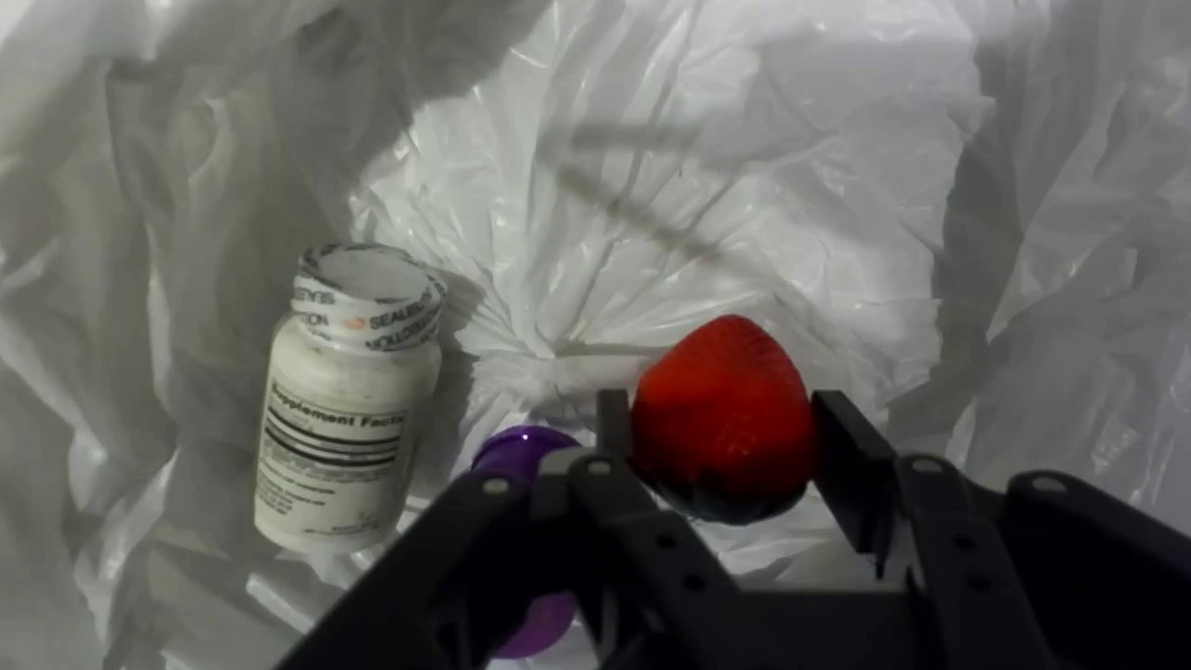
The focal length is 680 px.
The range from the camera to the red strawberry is 15cm.
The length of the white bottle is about 9cm.
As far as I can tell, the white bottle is 18cm from the camera.
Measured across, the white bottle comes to 4cm.
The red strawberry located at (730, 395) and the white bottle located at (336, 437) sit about 10cm from each other.
